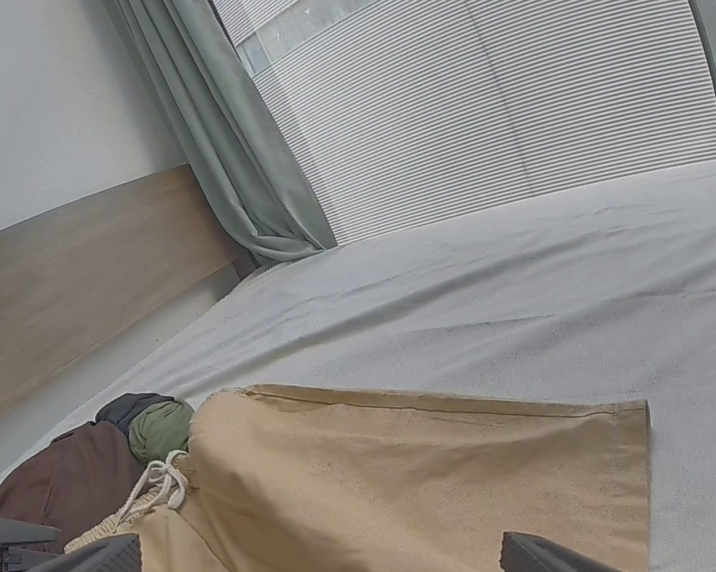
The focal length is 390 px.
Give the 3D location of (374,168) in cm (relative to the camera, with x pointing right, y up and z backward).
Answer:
(5.6, 38.7, -128.1)

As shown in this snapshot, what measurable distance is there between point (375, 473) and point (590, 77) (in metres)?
1.16

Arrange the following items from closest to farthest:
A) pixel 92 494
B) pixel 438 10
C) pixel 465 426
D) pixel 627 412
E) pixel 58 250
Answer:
pixel 627 412, pixel 465 426, pixel 92 494, pixel 58 250, pixel 438 10

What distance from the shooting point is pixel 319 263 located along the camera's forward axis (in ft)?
3.81

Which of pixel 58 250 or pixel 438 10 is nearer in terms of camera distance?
pixel 58 250

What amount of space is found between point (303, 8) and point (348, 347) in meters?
1.18

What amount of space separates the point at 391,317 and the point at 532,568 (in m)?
0.51

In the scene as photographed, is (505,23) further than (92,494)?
Yes

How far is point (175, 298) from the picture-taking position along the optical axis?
3.762 ft

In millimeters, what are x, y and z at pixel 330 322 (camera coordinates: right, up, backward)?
(-46, -61, -661)

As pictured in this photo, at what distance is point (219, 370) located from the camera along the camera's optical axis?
617 mm

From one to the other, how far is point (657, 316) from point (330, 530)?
14.70 inches

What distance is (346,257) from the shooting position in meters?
1.11

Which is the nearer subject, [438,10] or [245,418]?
[245,418]

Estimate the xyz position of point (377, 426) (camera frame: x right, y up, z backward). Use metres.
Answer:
(0.019, -0.130, -0.351)

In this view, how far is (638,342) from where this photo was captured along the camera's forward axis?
1.063ft

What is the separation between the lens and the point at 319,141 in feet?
4.33

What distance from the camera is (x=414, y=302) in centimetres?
59.8

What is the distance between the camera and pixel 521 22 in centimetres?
95.3

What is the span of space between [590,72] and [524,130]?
0.816 feet

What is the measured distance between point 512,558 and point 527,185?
1187 mm

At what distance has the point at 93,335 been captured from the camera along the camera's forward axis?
0.90 m

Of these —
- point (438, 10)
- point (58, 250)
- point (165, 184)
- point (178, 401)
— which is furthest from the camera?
point (165, 184)
